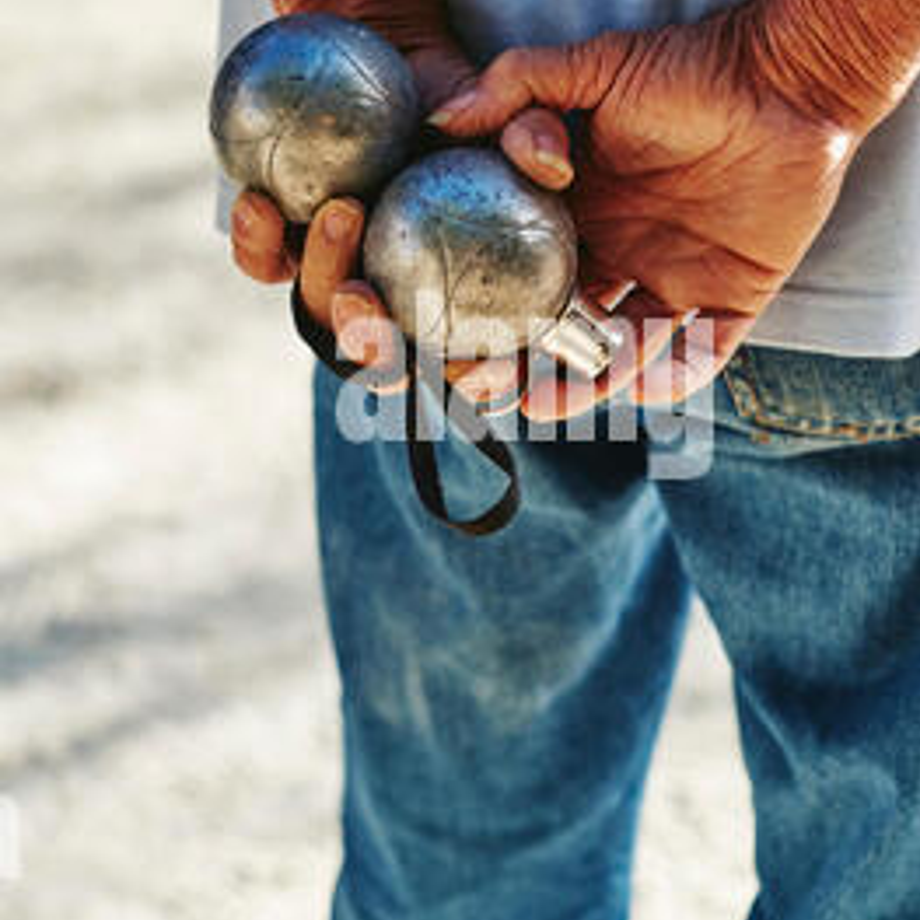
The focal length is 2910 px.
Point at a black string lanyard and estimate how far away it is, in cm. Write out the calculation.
Pixel: (418, 439)
Opposite edges: (292, 288), (512, 515)
Apparent size = √((512 − 292)² + (515 − 288)²) = 316 px
True size ≈ 11.7 cm
Depth = focal length × true size ÷ apparent size = 2910 × 11.7 ÷ 316 = 107.7 cm
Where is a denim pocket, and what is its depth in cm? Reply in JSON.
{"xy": [862, 390], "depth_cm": 106.4}
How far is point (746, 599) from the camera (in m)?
1.126
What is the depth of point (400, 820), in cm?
130.2
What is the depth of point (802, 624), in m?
1.117
